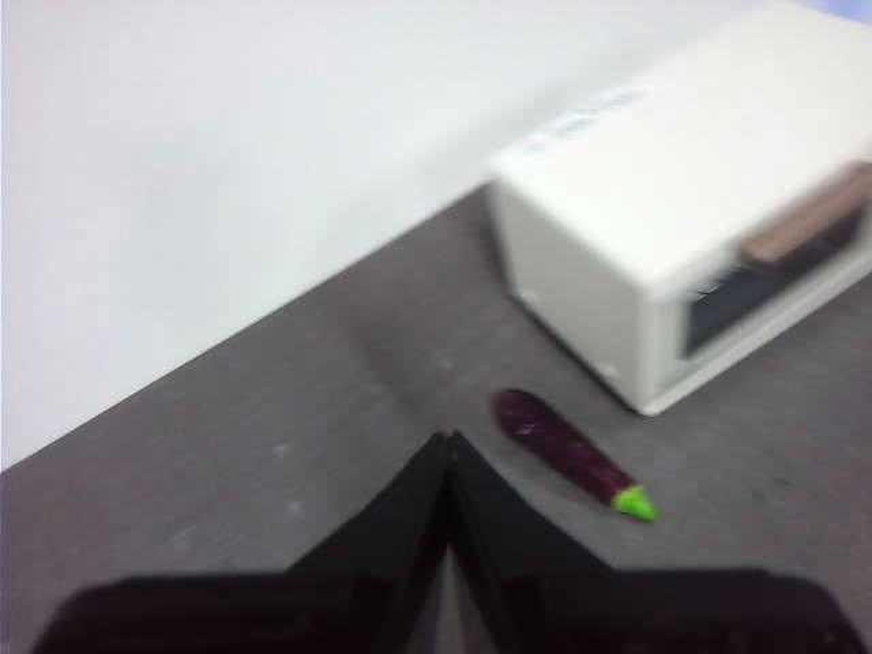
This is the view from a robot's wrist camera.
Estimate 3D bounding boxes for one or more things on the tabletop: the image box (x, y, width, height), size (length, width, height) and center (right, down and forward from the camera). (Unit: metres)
purple eggplant: [495, 390, 162, 130]; [0.166, 0.040, 0.038]; [0.119, 0.116, 0.551] m

